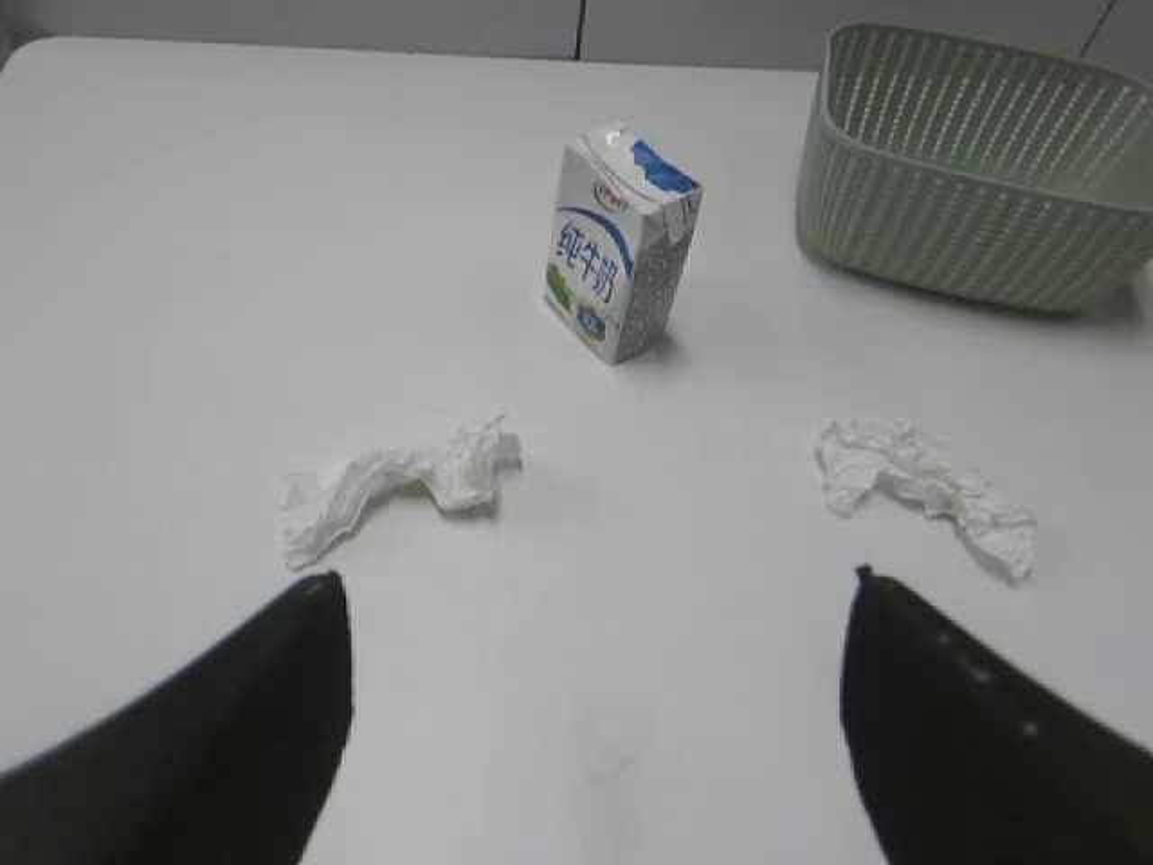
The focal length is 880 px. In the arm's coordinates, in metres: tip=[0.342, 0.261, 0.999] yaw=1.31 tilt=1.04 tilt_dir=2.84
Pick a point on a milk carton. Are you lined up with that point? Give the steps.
Milk carton: at (617, 244)
Going straight down, the gripper lands: below the image
Offset right in the image ≈ 0.027 m
Offset up in the image ≈ 0.265 m
Image right, in the arm's axes = (cos(yaw), sin(yaw)) = (cos(1.31), sin(1.31)) = (0.258, 0.966)
Image up, in the arm's axes = (-sin(yaw), cos(yaw)) = (-0.966, 0.258)
Move = offset right × image right + offset up × image up = 0.027 × (0.258, 0.966) + 0.265 × (-0.966, 0.258) = (-0.249, 0.094) m
New position = tip + move = (0.342, 0.261) + (-0.249, 0.094) = (0.093, 0.355) m
Distance to move = √((-0.249)² + 0.094²) = 0.266 m
Lined up (within 0.02 m)? 0.266 ≥ 0.02, so no
